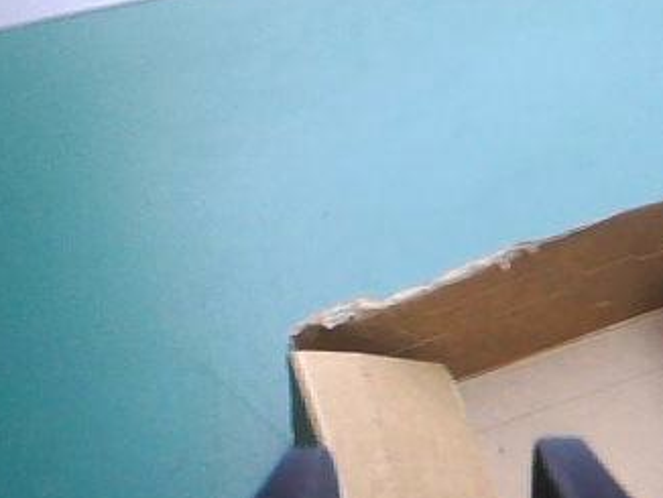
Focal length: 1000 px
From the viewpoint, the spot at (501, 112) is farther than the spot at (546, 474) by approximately 48.7 centimeters.
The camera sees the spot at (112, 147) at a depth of 58.6 centimeters.
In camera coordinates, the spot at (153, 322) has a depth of 53.3 centimeters.
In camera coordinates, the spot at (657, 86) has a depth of 59.8 centimeters.
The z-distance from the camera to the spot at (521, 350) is 50.2 centimeters.
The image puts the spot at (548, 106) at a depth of 59.4 centimeters.
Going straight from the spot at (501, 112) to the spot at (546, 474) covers 50.5 centimeters.
